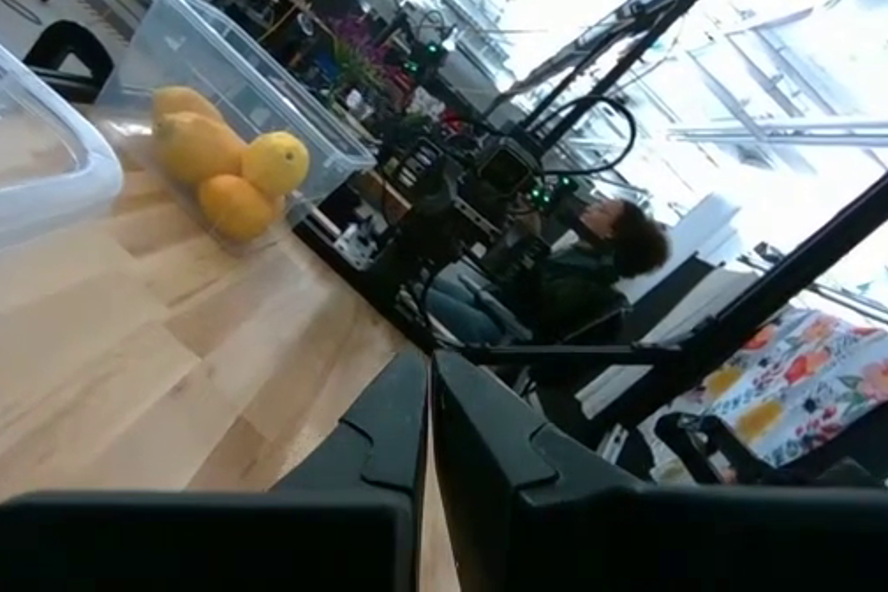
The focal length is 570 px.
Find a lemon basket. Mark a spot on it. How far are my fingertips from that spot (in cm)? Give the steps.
Where the fingertips would meet: at (433, 379), depth: about 11.0 cm
Lemon basket: at (207, 117), depth: about 52.9 cm
Ahead = object depth - fingertip depth = 52.9 - 11.0 = 41.9 cm
Right of the fingertips: about -17.1 cm
Down from the fingertips: about -17.0 cm
Distance = sqrt(ahead^2 + right^2 + down^2) = sqrt(41.9^2 + (-17.1)^2 + (-17.0)^2) = 48.3 cm
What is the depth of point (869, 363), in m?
2.383
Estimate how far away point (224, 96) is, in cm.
51.8
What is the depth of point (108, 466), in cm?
27.1
